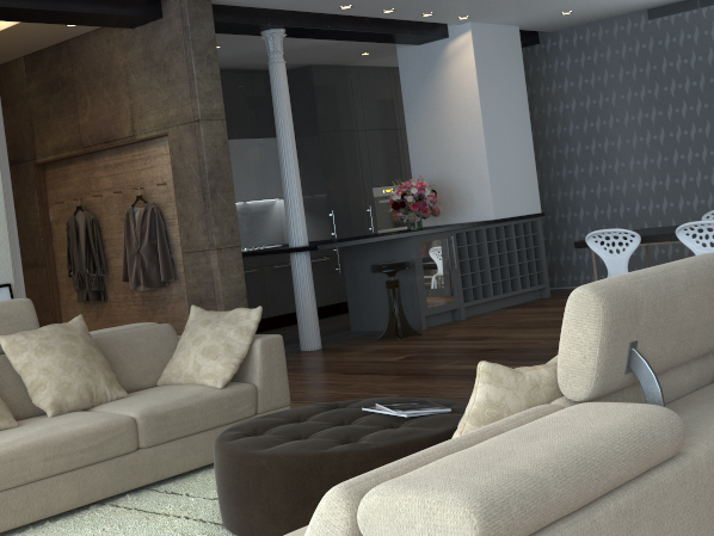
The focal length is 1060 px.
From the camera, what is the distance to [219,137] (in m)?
8.22

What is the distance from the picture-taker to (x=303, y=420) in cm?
439

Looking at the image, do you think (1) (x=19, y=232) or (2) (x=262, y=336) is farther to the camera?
(1) (x=19, y=232)

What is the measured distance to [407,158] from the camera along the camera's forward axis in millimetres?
13723

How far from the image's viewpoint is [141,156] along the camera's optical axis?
28.8ft

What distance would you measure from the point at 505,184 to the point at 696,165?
2.06 meters

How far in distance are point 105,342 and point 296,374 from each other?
286 centimetres

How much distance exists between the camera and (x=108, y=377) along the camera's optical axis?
16.9 feet

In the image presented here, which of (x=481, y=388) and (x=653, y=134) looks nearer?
(x=481, y=388)

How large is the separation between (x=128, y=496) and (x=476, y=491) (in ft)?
10.9

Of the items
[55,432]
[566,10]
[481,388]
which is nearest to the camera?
[481,388]

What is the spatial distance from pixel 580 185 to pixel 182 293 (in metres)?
5.64

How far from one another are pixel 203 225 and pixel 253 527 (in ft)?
15.2

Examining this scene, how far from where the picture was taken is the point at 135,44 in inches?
334

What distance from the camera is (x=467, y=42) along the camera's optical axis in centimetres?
1102

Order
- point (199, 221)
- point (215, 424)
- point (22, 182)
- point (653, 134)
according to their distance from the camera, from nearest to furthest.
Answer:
point (215, 424) < point (199, 221) < point (22, 182) < point (653, 134)

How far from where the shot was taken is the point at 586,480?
1921mm

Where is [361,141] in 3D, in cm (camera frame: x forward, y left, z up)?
(1305, -5, 156)

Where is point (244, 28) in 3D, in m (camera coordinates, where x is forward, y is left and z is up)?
(9.11, 0.98, 2.09)

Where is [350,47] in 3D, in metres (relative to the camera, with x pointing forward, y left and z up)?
(11.58, 0.07, 2.43)

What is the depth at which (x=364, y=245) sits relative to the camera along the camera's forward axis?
34.3 feet

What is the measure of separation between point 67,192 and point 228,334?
4.68 meters

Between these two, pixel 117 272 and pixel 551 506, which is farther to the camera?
pixel 117 272
